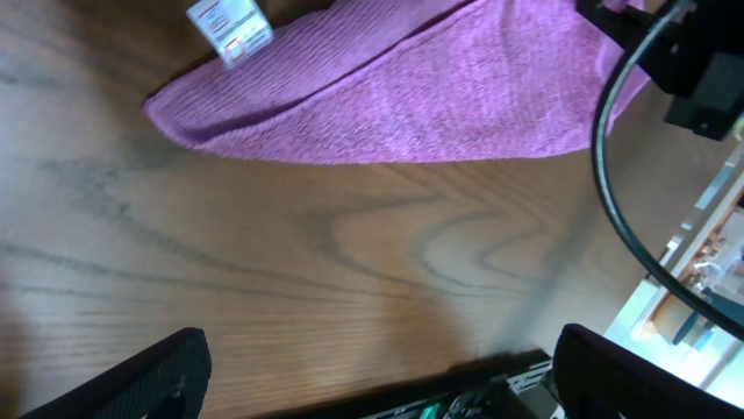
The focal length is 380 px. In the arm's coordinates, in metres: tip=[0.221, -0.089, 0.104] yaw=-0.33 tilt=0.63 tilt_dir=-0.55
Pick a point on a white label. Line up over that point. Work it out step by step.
White label: at (229, 29)
Spot straight below the gripper: (228, 168)
Offset right in the image: about 0.006 m
Offset up in the image: about 0.061 m
Image right, in the arm's axes = (cos(yaw), sin(yaw)) = (cos(-0.33), sin(-0.33)) = (0.946, -0.324)
Image up, in the arm's axes = (-sin(yaw), cos(yaw)) = (0.324, 0.946)
Move = offset right * image right + offset up * image up = 0.006 * (0.946, -0.324) + 0.061 * (0.324, 0.946) = (0.025, 0.056) m
Target = tip + move = (0.221, -0.089) + (0.025, 0.056) = (0.246, -0.033) m
Distance to move = sqrt(0.025^2 + 0.056^2) = 0.061 m
Lined up before moving (within 0.02 m)? 0.061 >= 0.02, so no
